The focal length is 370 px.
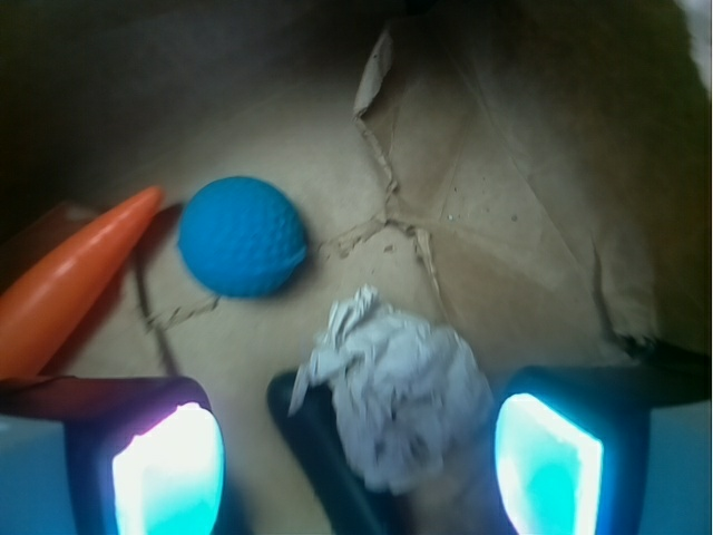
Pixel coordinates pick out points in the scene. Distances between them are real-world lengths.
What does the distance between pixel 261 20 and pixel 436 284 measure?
119 millimetres

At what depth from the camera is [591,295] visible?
132 millimetres

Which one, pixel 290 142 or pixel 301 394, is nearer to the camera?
pixel 301 394

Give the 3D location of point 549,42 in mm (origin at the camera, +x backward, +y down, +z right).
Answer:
(-114, -76, 70)

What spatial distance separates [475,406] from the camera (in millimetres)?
108

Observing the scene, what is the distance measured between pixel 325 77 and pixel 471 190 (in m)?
0.072

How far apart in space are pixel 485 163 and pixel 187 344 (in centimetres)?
13.2

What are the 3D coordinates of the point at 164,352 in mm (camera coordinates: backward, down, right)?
(-136, 30, -65)

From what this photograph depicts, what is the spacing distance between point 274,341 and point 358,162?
75mm

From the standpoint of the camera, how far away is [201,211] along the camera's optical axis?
11.1 cm

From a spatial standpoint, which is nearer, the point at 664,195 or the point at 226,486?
the point at 664,195

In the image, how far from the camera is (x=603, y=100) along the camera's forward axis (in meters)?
0.109

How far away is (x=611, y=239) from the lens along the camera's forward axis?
0.404 ft

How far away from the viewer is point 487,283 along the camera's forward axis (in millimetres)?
135

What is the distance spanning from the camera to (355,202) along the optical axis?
0.141 metres

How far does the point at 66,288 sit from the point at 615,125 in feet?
0.623

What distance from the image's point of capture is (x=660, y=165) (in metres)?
0.101

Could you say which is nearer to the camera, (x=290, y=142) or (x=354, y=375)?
(x=354, y=375)

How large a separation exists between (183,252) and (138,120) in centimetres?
6.3

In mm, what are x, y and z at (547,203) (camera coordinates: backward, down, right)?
(-136, -26, 79)

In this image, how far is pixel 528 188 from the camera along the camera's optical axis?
0.450ft
